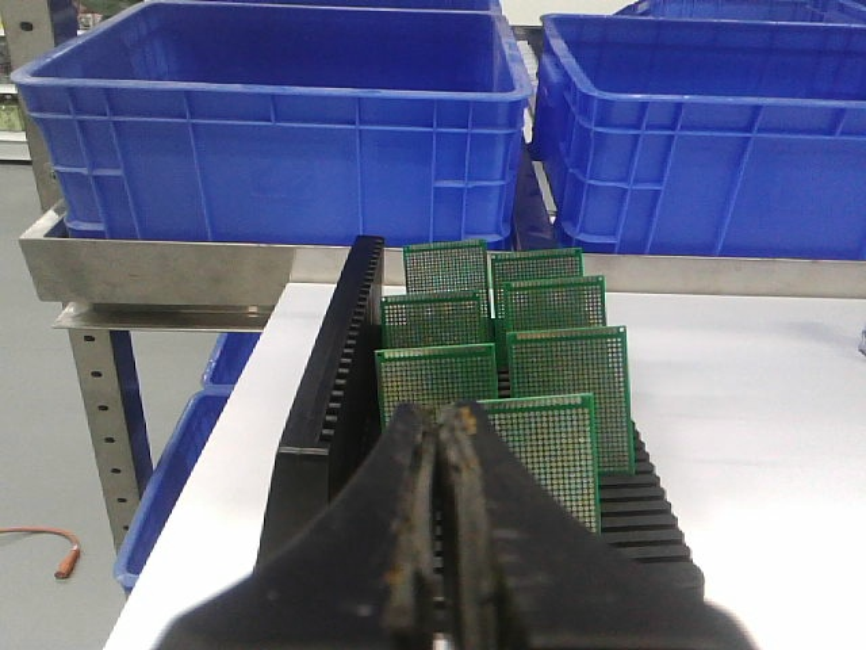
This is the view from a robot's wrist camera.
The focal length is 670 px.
how far do I still have to push forward to be even with the rack at (326, 392)
Roughly 6.3 inches.
Would the gripper have to move left or right to meet the rack at (326, 392)?
The rack at (326, 392)? left.
